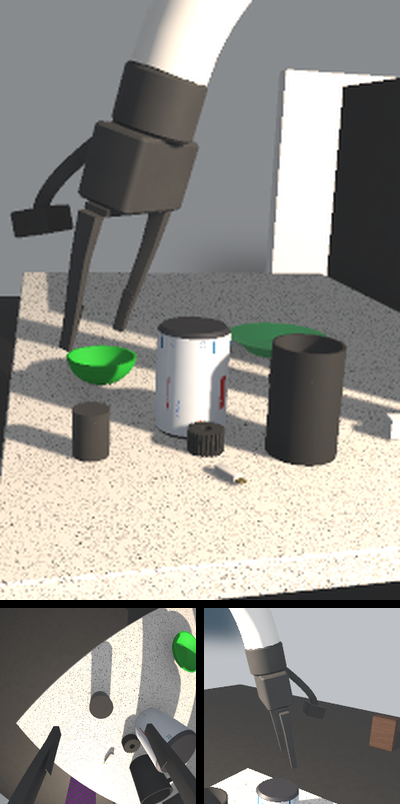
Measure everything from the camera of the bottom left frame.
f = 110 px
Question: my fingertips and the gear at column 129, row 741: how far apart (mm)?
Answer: The gap is 130mm.

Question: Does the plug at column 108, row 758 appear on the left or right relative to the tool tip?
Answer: Right, I think.

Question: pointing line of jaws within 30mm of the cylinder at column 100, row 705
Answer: yep

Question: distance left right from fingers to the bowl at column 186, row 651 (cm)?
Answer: 20cm right or so.

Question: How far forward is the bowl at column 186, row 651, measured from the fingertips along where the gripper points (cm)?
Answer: The bowl at column 186, row 651: 13cm.

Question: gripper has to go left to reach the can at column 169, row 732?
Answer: nope

